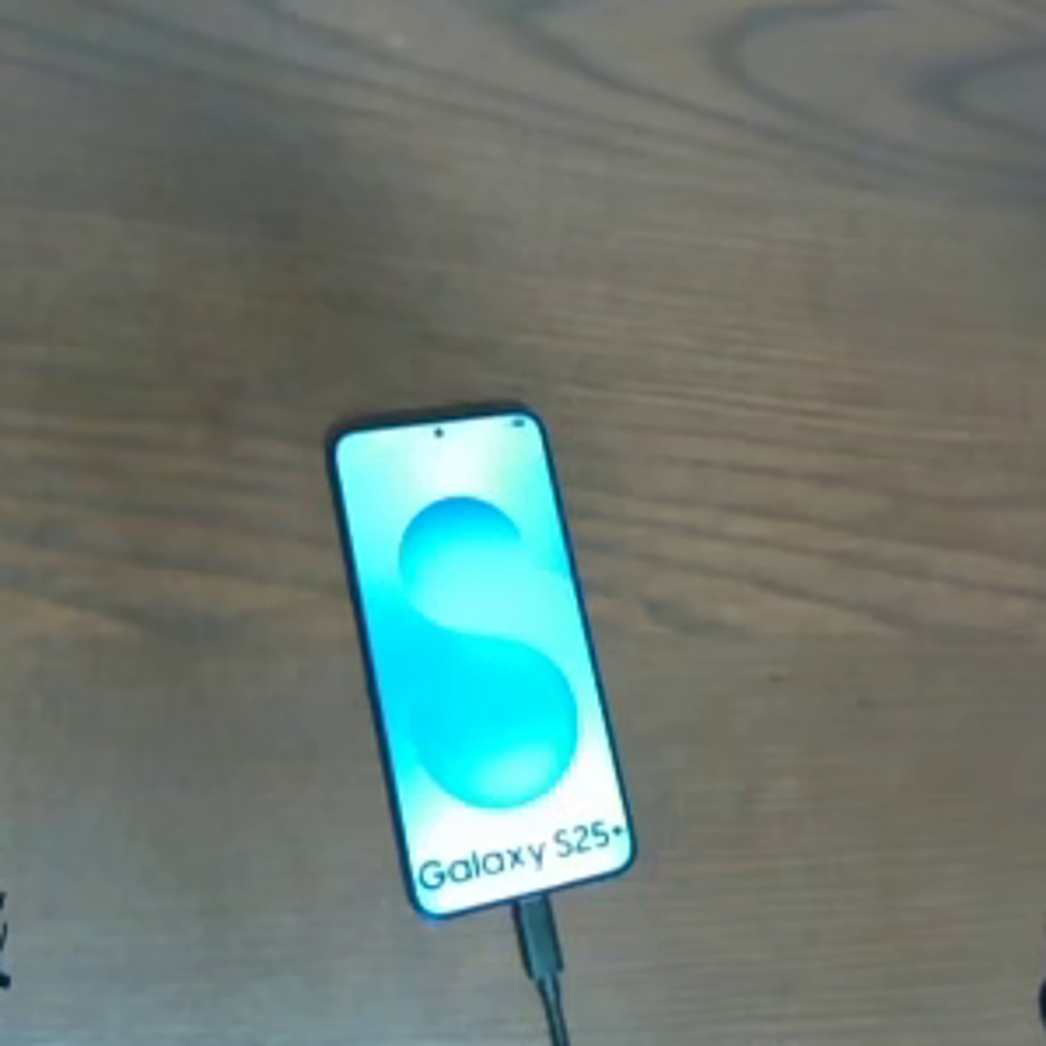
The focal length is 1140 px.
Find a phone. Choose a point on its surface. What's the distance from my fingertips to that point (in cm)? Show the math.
Where the fingertips would meet: at (519, 931), depth: about 9.5 cm
Phone: at (509, 802), depth: about 35.7 cm
Forward = object depth - fingertip depth = 35.7 - 9.5 = 26.2 cm
Right of the fingertips: about -0.6 cm
Down from the fingertips: about 5.2 cm
Straight-line distance = sqrt(forward^2 + right^2 + down^2) = sqrt(26.2^2 + (-0.6)^2 + 5.2^2) = 26.7 cm
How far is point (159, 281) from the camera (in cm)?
37.6
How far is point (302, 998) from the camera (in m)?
0.332
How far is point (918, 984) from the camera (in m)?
0.391
